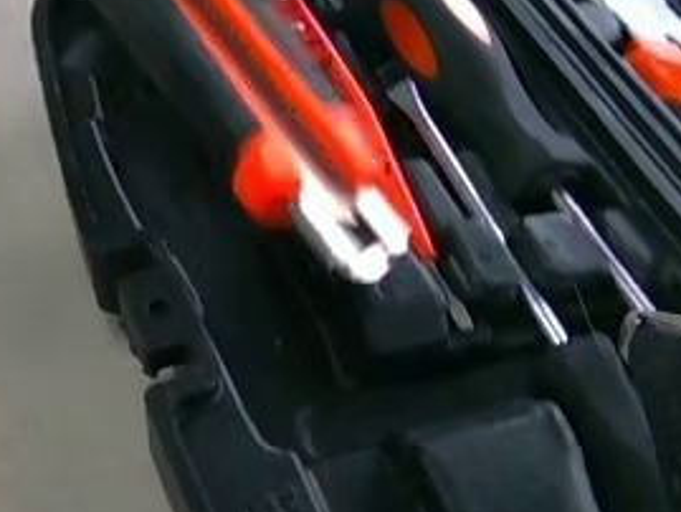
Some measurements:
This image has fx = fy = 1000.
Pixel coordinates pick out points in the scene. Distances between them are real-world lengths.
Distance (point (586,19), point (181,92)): 12.7 cm
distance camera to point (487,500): 20.0 cm
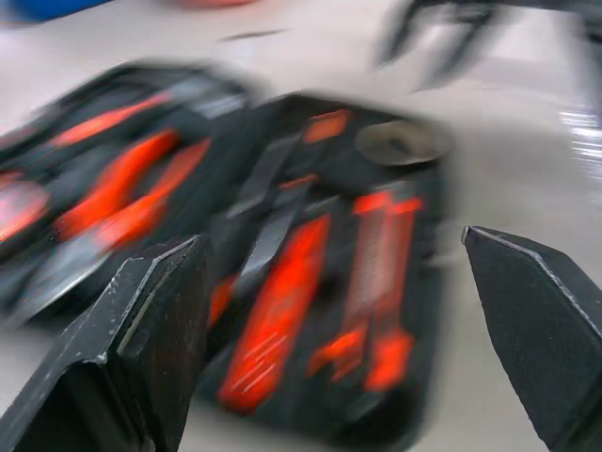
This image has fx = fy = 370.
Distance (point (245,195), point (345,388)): 11.7 cm
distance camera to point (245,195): 21.6 cm
